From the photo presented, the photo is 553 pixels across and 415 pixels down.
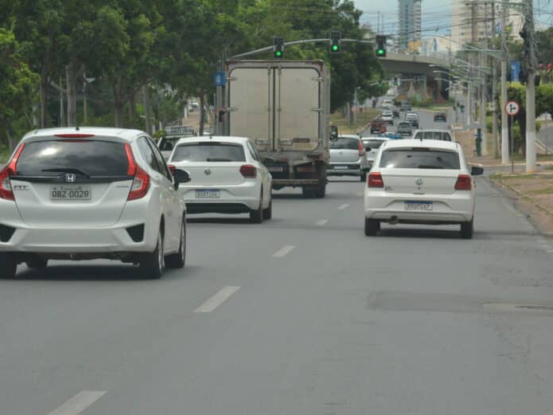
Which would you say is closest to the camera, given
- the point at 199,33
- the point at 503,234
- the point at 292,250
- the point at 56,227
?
the point at 56,227

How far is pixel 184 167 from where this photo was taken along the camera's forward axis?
25.0 metres

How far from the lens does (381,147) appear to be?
75.3ft

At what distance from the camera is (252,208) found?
25.1 m

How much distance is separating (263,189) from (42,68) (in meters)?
20.8

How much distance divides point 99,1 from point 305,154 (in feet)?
44.3

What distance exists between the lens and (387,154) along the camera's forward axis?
22.7 metres

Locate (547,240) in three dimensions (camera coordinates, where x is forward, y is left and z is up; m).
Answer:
(22.51, -4.52, -0.56)

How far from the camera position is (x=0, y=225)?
1439 centimetres

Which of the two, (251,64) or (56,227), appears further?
(251,64)

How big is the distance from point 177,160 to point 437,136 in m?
36.2

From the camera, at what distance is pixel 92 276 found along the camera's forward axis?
49.8 ft

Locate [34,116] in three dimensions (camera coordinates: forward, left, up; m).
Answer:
(79.65, 14.24, 5.34)

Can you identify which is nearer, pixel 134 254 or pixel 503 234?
pixel 134 254

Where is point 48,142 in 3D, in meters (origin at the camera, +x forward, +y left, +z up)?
(14.74, 2.48, 0.70)

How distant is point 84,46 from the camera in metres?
43.5

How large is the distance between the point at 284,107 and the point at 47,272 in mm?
18744

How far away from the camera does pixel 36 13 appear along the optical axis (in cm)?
3213

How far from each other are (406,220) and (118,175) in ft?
28.4

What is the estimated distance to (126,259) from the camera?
14713 mm

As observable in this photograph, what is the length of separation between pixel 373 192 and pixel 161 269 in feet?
25.4

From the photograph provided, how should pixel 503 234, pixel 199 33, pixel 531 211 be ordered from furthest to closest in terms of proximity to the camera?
pixel 199 33 → pixel 531 211 → pixel 503 234

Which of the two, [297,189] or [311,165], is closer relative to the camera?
[311,165]
